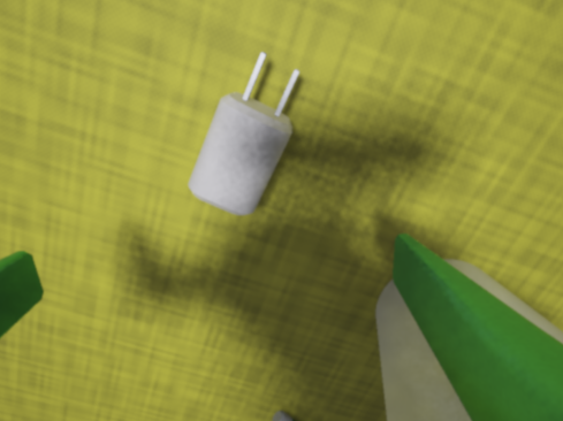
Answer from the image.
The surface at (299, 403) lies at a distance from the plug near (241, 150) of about 6.5 inches.
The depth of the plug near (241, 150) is 4.8 inches.
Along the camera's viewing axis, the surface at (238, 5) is 5.1 inches out.
